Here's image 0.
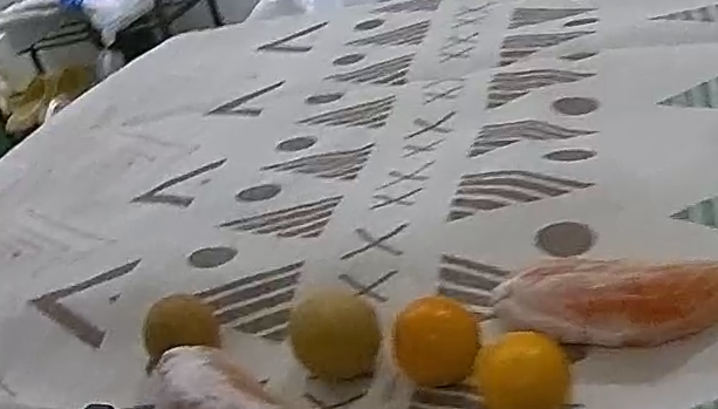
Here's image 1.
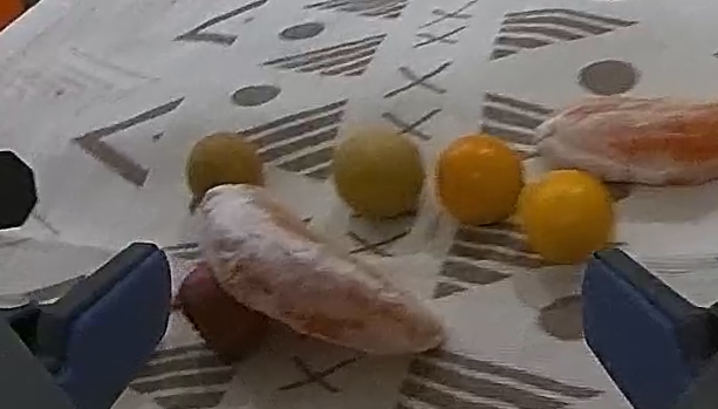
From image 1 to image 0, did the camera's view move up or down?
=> up
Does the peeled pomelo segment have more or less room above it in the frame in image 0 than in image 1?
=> more
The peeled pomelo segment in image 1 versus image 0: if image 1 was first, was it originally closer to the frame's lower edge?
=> no
